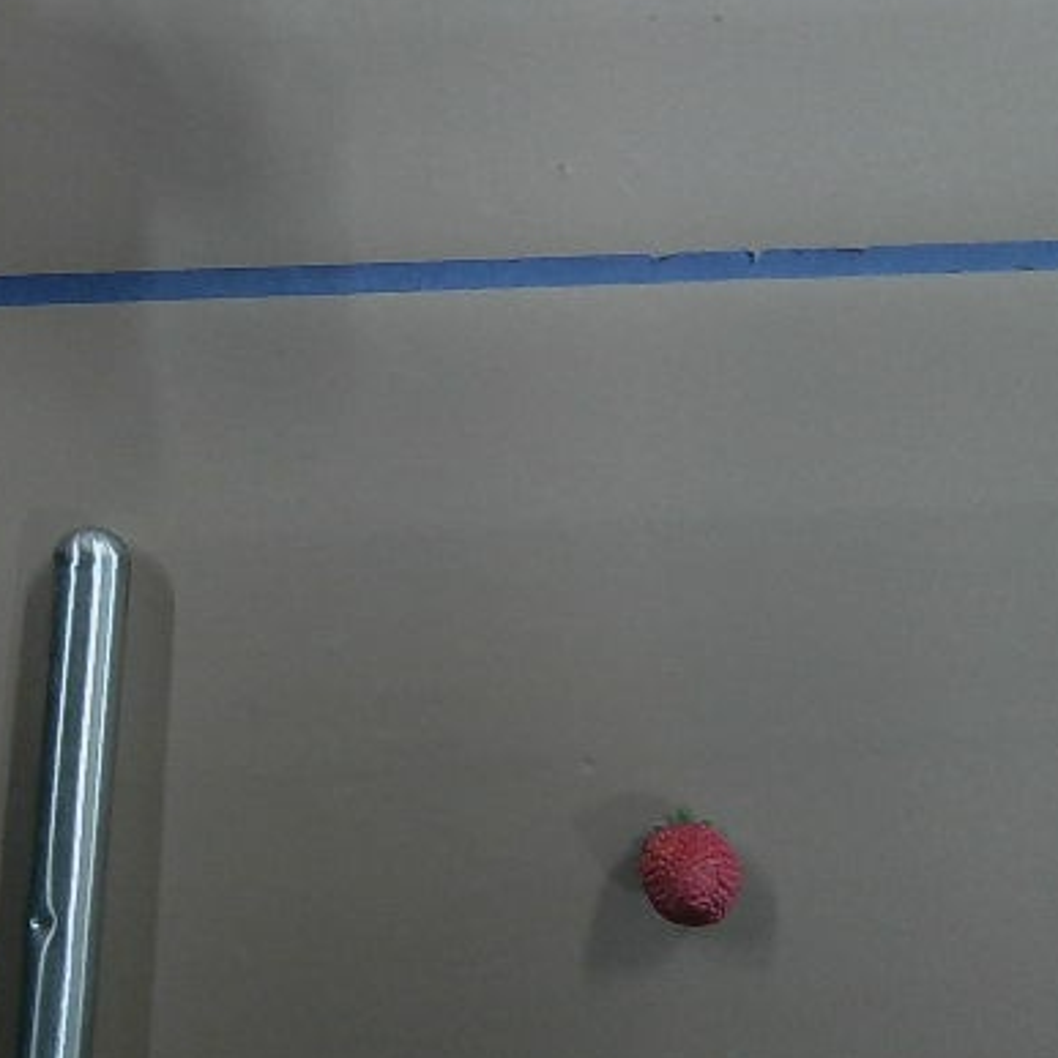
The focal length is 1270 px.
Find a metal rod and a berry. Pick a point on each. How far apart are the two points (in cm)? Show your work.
Metal rod: at (61, 930), depth ~ 38.0 cm
Berry: at (693, 876), depth ~ 37.7 cm
Gap across the image ~ 18.9 cm
Depth gap = 38.0 - 37.7 = 0.3 cm
Distance = sqrt(gap across the image**2 + depth gap**2) = sqrt(18.9**2 + 0.3**2) = 18.9 cm
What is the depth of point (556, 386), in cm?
40.8
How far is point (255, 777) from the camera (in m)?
0.40
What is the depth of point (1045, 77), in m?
0.41
